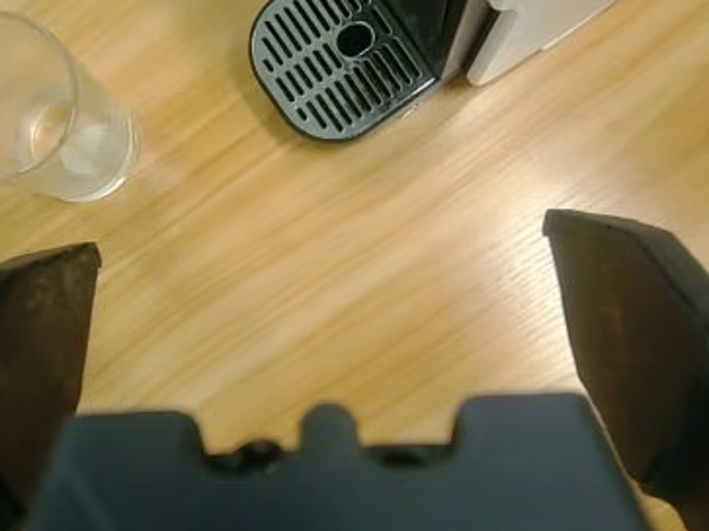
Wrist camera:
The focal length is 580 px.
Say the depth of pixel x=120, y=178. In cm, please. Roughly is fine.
About 31 cm
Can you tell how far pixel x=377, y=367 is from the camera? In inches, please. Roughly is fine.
About 13 in
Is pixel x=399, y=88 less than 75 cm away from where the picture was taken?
Yep
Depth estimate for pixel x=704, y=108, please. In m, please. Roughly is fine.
About 0.33 m
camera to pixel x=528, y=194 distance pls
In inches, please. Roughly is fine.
About 13 in
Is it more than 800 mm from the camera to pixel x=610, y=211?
Nope
